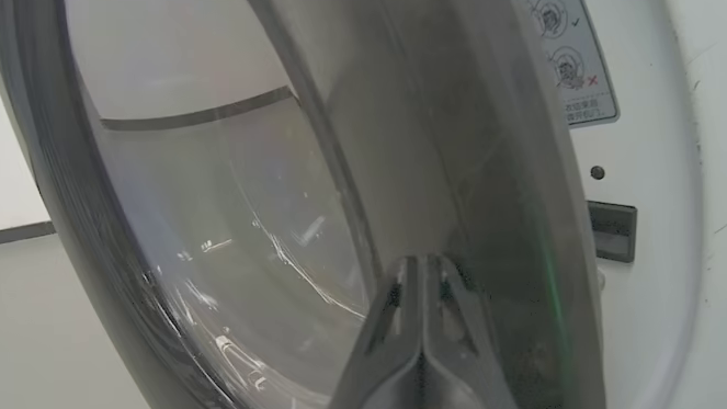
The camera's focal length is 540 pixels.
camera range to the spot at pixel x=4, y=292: 123.3 centimetres
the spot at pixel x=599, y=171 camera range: 16.9 centimetres
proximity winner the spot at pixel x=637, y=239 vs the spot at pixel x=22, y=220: The spot at pixel x=637, y=239
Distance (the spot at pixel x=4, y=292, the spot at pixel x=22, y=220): 27.8 centimetres
